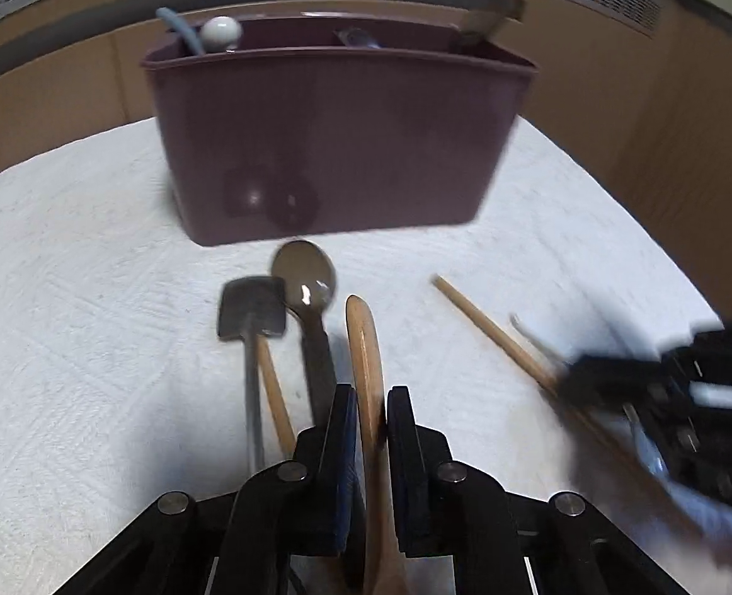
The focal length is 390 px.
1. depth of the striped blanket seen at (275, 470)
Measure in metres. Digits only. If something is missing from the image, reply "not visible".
not visible
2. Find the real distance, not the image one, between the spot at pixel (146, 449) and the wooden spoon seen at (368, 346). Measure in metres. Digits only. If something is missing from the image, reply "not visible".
0.097
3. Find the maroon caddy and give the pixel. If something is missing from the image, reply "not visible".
(336, 145)
